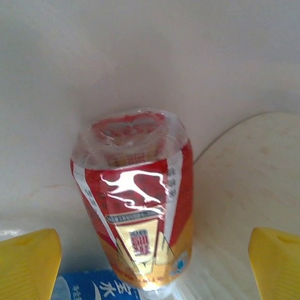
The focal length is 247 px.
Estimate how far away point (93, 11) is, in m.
0.129
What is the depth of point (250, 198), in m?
0.154
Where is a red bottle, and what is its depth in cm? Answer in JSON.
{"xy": [134, 200], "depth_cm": 11.0}
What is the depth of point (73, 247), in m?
0.174
